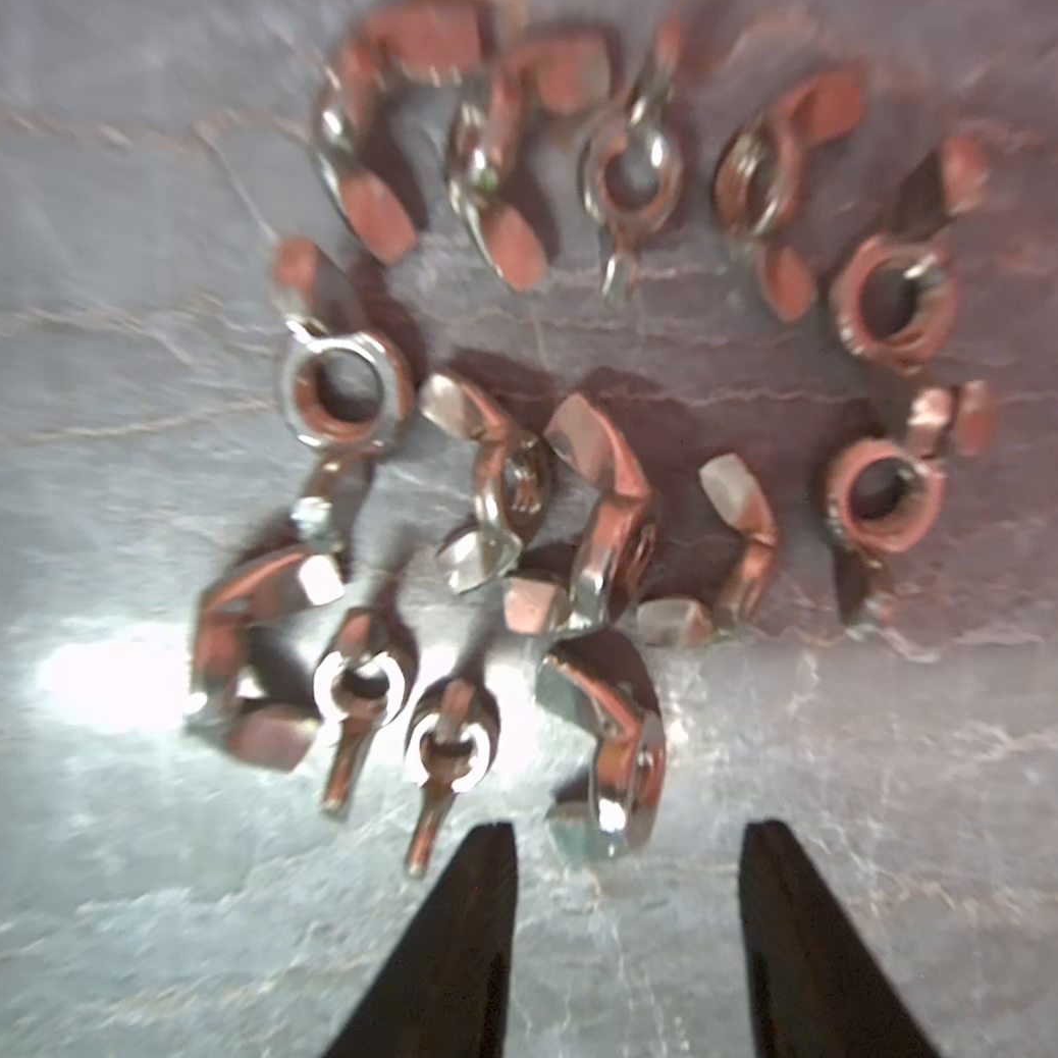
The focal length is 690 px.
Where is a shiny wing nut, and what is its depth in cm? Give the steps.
Position in the image: (600, 825)
Endpoints: (598, 674), (613, 856)
Apparent size = √((613 - 598)² + (856 - 674)²) = 183 px
Physical size ≈ 3.4 cm
Distance = focal length × physical size / apparent size = 690 × 3.4 / 183 = 12.8 cm
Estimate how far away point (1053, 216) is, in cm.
11.0
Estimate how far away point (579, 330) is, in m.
0.11
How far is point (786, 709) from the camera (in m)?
0.13
